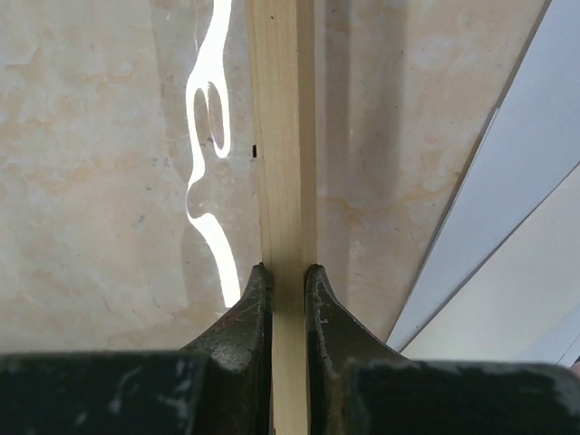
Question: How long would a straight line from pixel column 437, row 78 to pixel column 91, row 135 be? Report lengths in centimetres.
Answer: A straight line from pixel column 437, row 78 to pixel column 91, row 135 would be 16.6 cm long.

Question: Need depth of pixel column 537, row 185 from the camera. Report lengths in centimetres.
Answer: Relative to the camera, pixel column 537, row 185 sits at a depth of 13.9 cm.

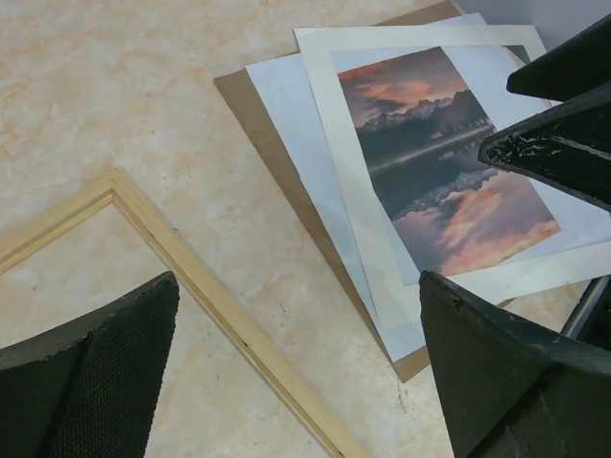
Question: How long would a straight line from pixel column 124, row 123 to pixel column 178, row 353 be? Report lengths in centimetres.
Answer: A straight line from pixel column 124, row 123 to pixel column 178, row 353 would be 24.0 cm long.

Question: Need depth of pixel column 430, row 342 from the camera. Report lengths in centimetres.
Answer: Relative to the camera, pixel column 430, row 342 sits at a depth of 13.8 cm.

